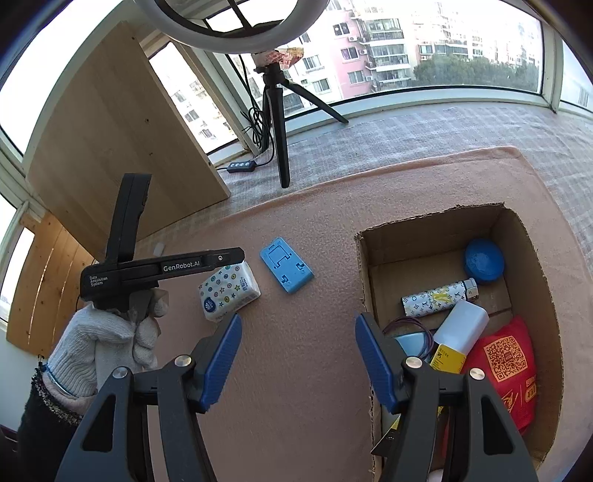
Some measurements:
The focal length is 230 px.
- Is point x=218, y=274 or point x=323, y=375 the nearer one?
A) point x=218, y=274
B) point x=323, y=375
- B) point x=323, y=375
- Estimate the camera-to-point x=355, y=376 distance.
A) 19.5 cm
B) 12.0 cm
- A) 19.5 cm
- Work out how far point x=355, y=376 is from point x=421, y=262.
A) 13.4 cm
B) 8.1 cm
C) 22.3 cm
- A) 13.4 cm
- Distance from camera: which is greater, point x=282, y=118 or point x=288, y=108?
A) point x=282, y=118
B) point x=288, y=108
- B) point x=288, y=108
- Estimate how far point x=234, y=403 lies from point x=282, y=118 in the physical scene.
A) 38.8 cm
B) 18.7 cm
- A) 38.8 cm
